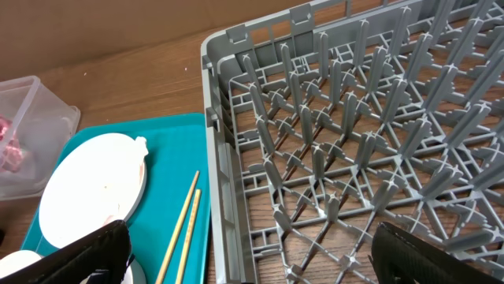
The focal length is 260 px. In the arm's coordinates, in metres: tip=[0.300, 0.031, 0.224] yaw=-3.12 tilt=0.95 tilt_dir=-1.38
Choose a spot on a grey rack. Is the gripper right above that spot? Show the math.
Grey rack: pixel (331, 94)
Where the gripper would land: (296, 266)
Error right in the image ~ 0.067 m
Error up in the image ~ 0.211 m
Image right, in the arm's axes = (cos(yaw), sin(yaw)) = (cos(-3.12), sin(-3.12)) = (-1.000, -0.022)
Image up, in the arm's axes = (-sin(yaw), cos(yaw)) = (0.022, -1.000)
Move = error right * image right + error up * image up = 0.067 * (-1.000, -0.022) + 0.211 * (0.022, -1.000) = (-0.062, -0.212) m
Goal = tip + move = (0.300, 0.031) + (-0.062, -0.212) = (0.238, -0.181) m
Distance to move = sqrt((-0.062)**2 + (-0.212)**2) = 0.221 m
Lined up (within 0.02 m)? 0.221 >= 0.02, so no
